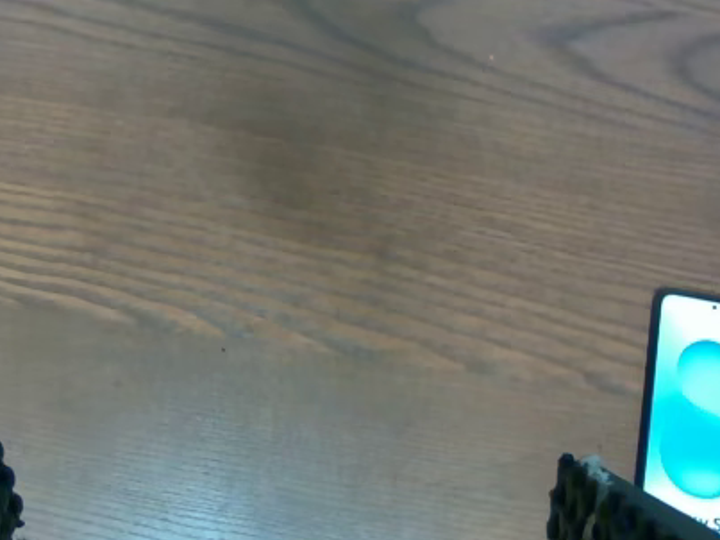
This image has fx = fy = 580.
From the camera, how far is the phone @ (704,385)?
[A] 77 centimeters [B] 156 centimeters [C] 38 centimeters [D] 19 centimeters
C
Work out how far left or right the phone @ (704,385) is from the claw.
[A] right 28 centimeters [B] left 28 centimeters
A
